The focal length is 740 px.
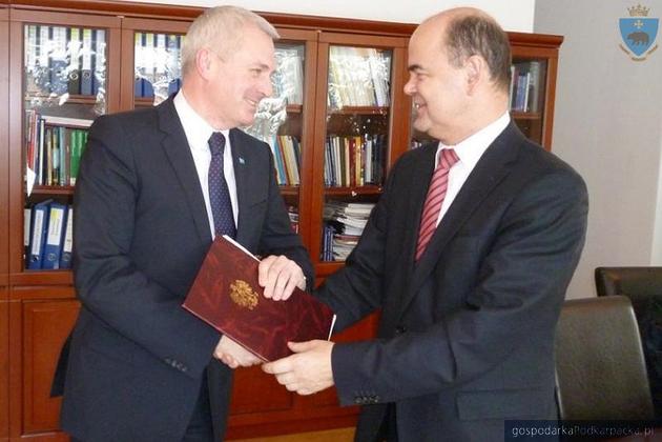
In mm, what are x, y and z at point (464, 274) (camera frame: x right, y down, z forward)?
(288, 114, 1598)

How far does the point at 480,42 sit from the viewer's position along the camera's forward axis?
166 cm

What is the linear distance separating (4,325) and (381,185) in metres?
1.82

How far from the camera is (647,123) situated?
14.2 ft

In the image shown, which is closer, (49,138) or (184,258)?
(184,258)

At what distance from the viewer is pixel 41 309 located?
3.11m

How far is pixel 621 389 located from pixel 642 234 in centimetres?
261

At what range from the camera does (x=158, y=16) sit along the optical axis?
123 inches

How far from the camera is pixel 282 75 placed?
11.4ft

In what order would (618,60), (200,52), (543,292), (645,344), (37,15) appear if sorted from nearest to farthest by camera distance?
(543,292)
(200,52)
(645,344)
(37,15)
(618,60)

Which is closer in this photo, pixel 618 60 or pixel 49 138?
pixel 49 138

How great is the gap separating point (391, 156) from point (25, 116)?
1650mm

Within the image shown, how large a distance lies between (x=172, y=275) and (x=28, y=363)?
5.46 ft

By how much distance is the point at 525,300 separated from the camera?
1539mm

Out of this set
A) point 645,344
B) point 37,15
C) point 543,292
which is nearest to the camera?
point 543,292

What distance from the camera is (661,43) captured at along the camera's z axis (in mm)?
4258

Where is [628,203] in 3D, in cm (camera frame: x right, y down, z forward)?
(179, -10, 446)

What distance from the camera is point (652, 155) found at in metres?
4.28

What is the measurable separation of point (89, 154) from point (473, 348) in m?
1.01

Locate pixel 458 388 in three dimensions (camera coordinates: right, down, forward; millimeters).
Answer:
(277, 363, 1611)

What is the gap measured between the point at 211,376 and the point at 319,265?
165 cm

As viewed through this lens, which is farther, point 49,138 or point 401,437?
point 49,138

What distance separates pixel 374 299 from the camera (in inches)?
81.4
